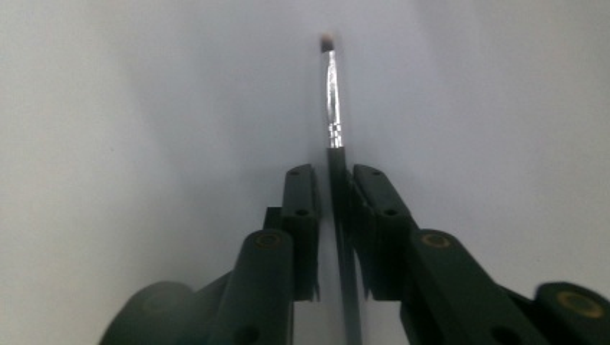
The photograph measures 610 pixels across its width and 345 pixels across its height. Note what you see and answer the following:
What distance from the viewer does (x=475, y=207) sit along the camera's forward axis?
0.106 m

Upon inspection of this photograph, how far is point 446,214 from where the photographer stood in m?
0.107

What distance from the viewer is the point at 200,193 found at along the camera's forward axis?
0.110 meters

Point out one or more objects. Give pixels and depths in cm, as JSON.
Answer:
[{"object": "dark handle", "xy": [338, 178], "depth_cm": 10.0}, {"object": "slim make-up brush", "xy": [331, 108], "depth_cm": 10.3}]

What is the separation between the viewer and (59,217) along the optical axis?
0.374ft

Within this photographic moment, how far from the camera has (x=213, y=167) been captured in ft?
0.355

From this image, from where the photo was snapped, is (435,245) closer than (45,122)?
Yes

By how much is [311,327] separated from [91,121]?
0.108 metres

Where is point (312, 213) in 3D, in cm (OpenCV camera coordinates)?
(0.2, 0.9, 6.9)

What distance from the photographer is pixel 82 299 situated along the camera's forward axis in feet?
0.392

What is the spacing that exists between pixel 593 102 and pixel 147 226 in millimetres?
155

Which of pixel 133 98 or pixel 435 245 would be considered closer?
pixel 435 245

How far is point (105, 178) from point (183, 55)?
52 millimetres

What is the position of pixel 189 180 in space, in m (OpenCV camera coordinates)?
(-0.040, 0.003, 0.109)

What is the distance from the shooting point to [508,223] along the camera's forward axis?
0.107 m

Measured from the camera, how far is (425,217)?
0.353 ft

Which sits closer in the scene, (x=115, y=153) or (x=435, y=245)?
(x=435, y=245)

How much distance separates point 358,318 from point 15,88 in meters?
0.145
